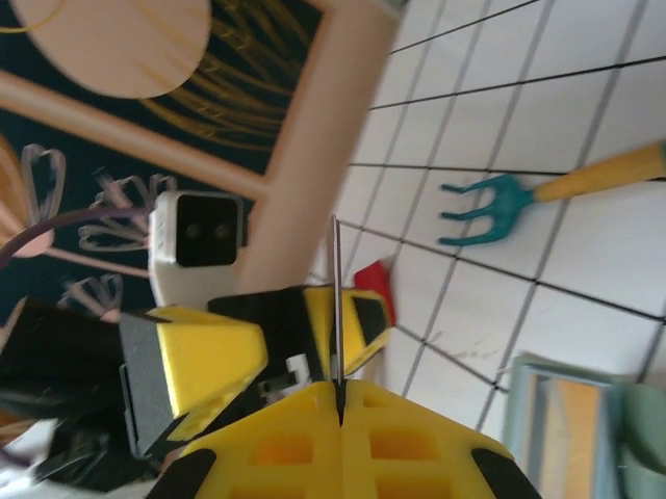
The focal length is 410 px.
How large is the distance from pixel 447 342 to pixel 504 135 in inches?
9.03

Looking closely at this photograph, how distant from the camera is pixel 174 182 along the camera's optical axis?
66.2 cm

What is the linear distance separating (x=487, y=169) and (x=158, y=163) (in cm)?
48.9

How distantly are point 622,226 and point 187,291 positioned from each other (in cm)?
32.1

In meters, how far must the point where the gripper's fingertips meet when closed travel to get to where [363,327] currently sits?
0.126

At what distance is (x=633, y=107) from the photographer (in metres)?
0.333

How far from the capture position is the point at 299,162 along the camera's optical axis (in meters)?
0.743

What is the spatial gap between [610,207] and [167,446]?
35.1cm

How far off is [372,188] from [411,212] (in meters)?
0.115

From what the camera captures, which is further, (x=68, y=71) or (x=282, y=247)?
(x=282, y=247)

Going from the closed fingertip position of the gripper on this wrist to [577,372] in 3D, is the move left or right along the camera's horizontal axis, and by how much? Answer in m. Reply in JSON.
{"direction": "right", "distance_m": 0.184}

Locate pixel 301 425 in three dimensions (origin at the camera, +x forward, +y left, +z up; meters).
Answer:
(0.071, 0.005, -0.030)

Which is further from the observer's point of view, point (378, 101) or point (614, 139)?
point (378, 101)

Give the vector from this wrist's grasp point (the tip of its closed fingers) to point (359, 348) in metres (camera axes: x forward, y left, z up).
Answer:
(0.125, -0.012, -0.016)

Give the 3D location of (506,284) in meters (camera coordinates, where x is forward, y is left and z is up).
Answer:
(0.387, -0.164, -0.029)

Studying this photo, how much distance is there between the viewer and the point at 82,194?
60.8cm

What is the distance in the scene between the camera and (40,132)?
57.2 centimetres

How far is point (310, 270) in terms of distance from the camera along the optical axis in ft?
2.399

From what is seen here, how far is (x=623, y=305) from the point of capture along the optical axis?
0.300m

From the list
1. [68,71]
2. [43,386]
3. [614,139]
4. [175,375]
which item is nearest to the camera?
[175,375]

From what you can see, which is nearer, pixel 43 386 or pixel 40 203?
pixel 43 386

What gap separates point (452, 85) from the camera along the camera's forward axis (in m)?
0.535

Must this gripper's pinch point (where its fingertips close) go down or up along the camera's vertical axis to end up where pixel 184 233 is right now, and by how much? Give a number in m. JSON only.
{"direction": "up", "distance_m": 0.046}

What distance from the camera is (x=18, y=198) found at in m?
0.574

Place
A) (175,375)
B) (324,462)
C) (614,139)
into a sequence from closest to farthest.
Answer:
(324,462) < (175,375) < (614,139)

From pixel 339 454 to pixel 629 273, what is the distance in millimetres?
326

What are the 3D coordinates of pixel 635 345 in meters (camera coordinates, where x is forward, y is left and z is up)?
(0.287, -0.213, -0.065)
